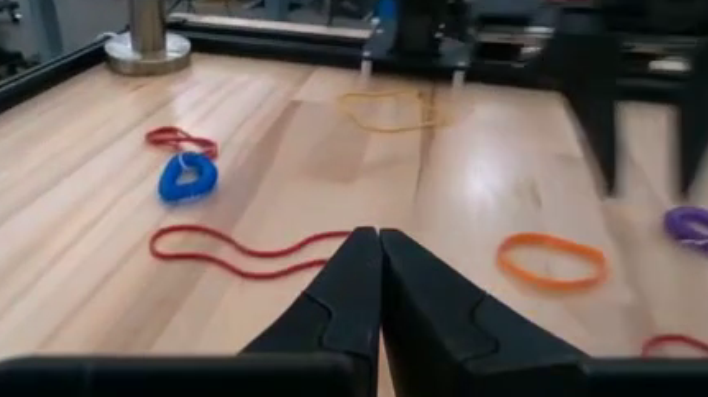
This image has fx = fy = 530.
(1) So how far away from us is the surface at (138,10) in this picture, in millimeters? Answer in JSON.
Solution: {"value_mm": 568}
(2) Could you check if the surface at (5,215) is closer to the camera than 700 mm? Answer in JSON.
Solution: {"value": true}
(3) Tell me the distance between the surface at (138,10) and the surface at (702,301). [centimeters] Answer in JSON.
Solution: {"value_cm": 57.3}
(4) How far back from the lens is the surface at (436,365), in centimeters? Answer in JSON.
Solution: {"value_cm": 6.8}
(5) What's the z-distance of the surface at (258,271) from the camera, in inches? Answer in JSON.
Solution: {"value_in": 12.3}
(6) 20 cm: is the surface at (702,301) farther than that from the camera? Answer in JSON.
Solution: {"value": true}
